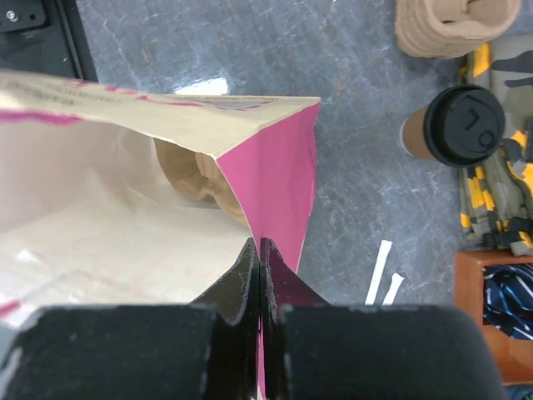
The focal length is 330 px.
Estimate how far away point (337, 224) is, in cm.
44.5
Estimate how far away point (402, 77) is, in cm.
43.2
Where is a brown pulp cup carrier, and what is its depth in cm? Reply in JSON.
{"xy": [434, 28], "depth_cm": 32.9}
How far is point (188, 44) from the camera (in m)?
0.408
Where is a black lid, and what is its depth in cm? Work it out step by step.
Location: (465, 118)
Edge pixels: (464, 85), (464, 166)
Size in the image = 166 - 85 = 81 px
Real size: about 8.7 cm
Distance = focal length * real size / size in the image = 330 * 8.7 / 81 = 35.4 cm
